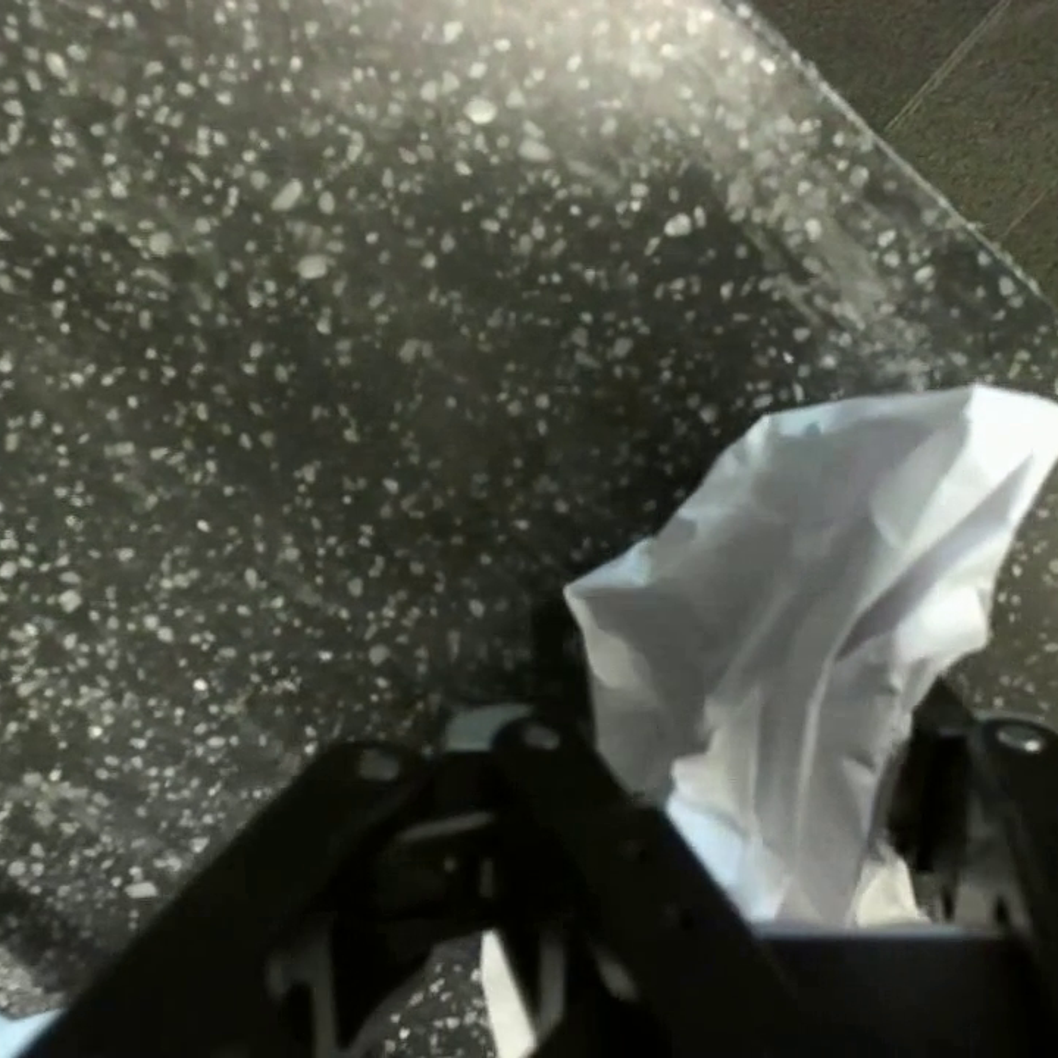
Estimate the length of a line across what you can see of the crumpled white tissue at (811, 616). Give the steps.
Physical size ≈ 4.5 cm
Edges: (649, 538), (939, 677)
Apparent size = √((939 - 649)² + (677 - 538)²) = 322 px
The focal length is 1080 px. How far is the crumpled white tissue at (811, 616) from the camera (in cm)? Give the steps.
Depth = focal length × physical size / apparent size = 1080 × 4.5 / 322 = 15.1 cm
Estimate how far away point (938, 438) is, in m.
0.143
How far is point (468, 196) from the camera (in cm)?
15.1
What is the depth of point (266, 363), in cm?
16.0
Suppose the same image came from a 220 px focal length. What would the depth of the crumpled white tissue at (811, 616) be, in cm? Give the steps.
Depth = focal length × physical size / apparent size = 220 × 4.5 / 322 = 3.1 cm
